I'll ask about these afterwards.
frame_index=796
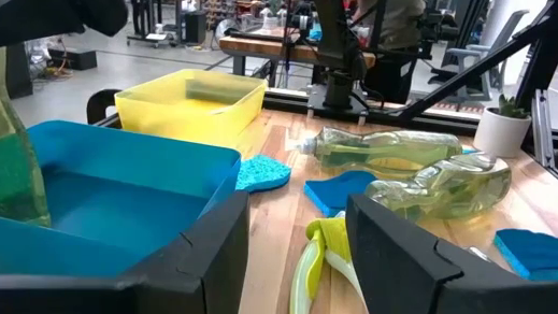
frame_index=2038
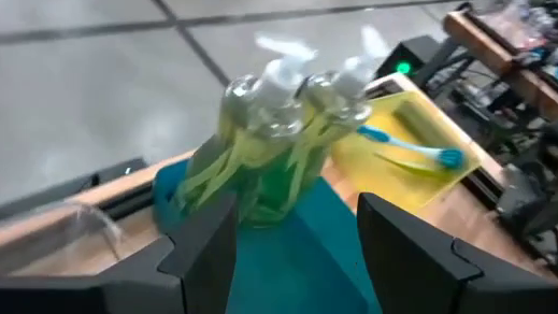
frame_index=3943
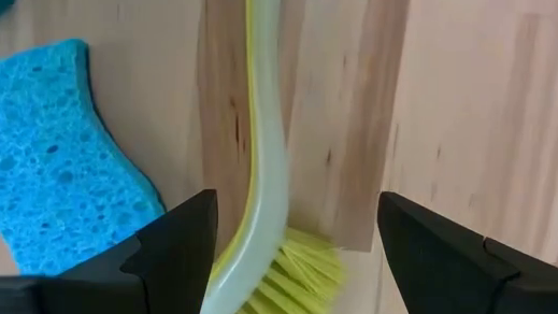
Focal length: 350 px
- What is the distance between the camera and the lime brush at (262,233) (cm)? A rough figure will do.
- approximately 14 cm
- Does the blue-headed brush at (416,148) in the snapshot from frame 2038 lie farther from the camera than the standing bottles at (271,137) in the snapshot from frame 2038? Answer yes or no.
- yes
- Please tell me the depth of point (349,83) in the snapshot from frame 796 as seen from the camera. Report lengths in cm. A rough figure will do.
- approximately 73 cm
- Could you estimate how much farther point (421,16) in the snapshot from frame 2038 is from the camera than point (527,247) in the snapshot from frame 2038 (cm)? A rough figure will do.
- approximately 346 cm
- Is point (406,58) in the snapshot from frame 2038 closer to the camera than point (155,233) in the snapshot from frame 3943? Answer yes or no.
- no
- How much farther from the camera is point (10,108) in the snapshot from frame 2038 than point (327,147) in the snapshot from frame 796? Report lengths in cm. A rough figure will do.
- 79 cm
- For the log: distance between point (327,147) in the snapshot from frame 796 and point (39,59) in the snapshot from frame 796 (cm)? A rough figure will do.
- approximately 392 cm
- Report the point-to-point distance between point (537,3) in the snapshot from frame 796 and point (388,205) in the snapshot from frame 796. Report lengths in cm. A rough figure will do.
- approximately 489 cm
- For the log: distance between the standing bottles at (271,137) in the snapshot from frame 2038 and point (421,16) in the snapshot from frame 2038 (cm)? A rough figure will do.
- approximately 452 cm
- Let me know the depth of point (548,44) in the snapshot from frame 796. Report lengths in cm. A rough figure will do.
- approximately 64 cm
